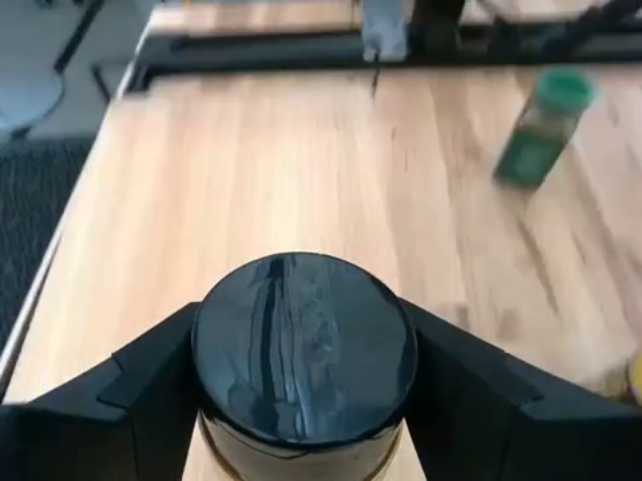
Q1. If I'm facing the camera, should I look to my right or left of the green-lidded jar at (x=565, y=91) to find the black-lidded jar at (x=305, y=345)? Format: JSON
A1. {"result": "right"}

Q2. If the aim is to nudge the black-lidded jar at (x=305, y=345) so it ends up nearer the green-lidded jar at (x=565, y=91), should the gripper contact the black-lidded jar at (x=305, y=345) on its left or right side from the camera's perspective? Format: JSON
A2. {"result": "left"}

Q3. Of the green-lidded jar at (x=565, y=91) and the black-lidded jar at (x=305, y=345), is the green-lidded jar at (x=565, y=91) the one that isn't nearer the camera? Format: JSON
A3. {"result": "yes"}

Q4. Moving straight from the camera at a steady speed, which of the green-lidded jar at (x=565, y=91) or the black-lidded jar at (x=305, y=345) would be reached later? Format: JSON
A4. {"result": "the green-lidded jar"}

